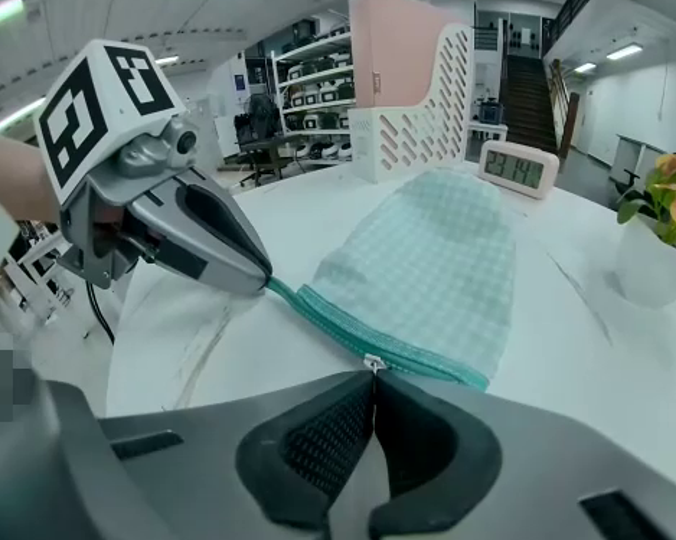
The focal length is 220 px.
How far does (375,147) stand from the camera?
0.32 m

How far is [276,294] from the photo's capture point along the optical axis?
17.9 centimetres

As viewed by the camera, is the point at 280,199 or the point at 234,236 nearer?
the point at 234,236

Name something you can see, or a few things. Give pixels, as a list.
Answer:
- teal zipper band (330,324)

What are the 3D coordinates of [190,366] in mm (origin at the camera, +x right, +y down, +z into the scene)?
(-105, 67, 137)

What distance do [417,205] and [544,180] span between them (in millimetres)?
261

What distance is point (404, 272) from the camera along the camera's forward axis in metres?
0.14

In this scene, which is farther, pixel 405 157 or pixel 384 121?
pixel 405 157

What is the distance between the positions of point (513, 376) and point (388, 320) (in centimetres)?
8.3

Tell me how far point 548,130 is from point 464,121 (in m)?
4.67

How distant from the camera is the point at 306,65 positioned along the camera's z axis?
2.48m

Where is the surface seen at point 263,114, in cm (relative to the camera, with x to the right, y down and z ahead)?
(-143.1, -273.0, 336.7)

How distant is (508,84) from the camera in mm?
2503

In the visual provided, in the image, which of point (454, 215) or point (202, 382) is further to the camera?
point (454, 215)

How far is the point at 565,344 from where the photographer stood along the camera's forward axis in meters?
0.09

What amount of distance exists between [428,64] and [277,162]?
10.320ft

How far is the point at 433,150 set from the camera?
1.205 feet

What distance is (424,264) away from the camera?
0.14m
